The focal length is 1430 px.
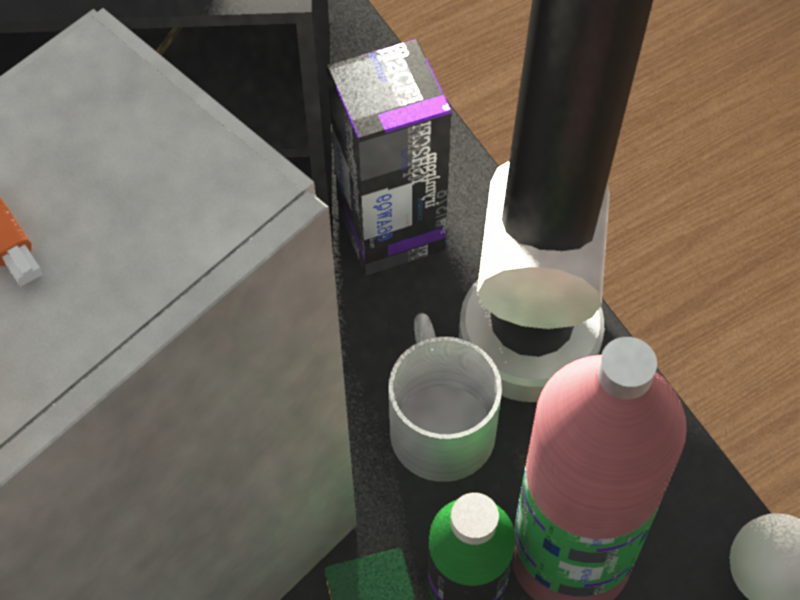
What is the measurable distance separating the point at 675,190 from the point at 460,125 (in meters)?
0.830

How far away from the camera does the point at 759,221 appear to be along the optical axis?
196.2 centimetres

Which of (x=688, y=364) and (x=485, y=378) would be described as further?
(x=688, y=364)

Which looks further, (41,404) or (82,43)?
(82,43)

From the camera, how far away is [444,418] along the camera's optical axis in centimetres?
108.8

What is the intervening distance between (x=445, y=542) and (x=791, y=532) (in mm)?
243

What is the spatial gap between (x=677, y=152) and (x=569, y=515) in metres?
1.239

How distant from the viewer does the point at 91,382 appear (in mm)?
629

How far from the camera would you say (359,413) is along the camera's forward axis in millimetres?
1094

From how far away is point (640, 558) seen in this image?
103.7cm

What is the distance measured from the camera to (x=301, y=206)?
673 mm

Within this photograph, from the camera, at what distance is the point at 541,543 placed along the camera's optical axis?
0.929 meters

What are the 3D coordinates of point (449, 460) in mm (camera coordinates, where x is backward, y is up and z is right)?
(-1032, -116, 36)

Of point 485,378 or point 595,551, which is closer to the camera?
point 595,551

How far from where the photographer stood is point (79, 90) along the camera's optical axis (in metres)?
0.707

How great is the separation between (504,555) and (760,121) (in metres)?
1.269

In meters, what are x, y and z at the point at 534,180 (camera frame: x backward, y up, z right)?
(-0.883, 0.074, 0.083)
